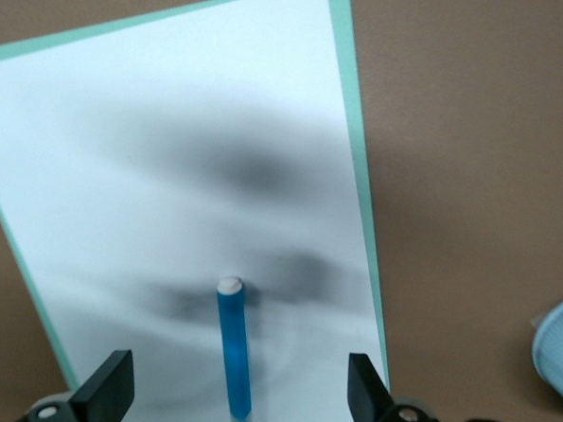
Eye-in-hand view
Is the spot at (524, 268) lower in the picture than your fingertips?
Nope
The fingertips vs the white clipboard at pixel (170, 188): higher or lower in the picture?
Lower
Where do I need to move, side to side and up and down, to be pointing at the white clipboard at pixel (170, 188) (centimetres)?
Left by 4.6 cm, up by 7.7 cm
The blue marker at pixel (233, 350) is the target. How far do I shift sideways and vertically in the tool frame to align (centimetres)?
Left by 1.1 cm, down by 2.5 cm
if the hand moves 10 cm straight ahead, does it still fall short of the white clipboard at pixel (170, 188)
Nope
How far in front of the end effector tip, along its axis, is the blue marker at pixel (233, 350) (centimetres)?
6.4 cm
